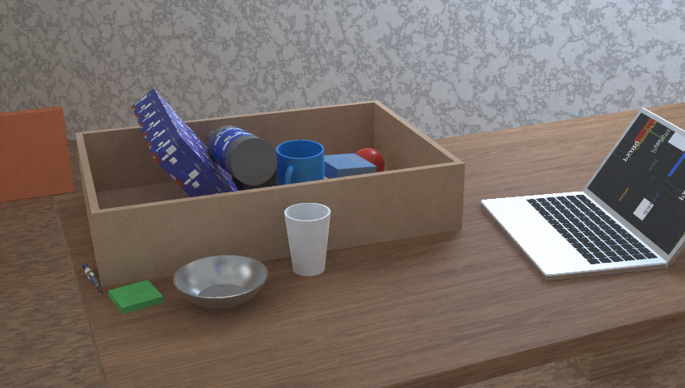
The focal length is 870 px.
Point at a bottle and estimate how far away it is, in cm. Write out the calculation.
Location: (242, 154)
Edges: (231, 174), (251, 134)
Size in the image = sqrt((251 - 231)^2 + (174 - 134)^2) = 45 px
Actual size ≈ 7.0 cm
Depth = focal length * actual size / size in the image = 870 * 7.0 / 45 = 135.3 cm
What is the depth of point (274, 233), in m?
1.37
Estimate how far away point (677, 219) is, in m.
1.36
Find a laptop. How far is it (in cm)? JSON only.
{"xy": [607, 210], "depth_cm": 152.1}
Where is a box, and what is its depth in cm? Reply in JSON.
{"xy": [179, 149], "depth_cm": 135.0}
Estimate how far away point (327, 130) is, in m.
1.77
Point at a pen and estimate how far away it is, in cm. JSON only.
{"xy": [92, 277], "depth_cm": 131.7}
